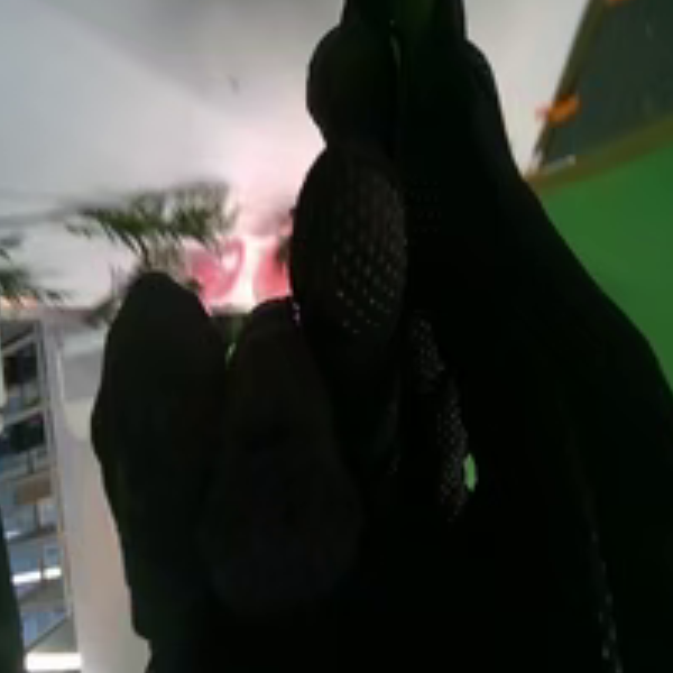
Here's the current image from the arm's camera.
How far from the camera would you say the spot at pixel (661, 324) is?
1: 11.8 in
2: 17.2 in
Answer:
2
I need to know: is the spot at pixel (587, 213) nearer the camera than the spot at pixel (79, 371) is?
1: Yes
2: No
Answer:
1
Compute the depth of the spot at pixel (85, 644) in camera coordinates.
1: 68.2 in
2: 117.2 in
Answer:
2
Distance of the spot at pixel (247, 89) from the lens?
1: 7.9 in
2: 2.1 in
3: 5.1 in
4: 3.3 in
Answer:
3
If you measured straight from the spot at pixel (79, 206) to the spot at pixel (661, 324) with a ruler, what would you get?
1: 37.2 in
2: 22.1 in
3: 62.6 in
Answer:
2
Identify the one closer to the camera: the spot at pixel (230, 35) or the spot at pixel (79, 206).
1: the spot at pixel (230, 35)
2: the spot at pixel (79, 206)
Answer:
1
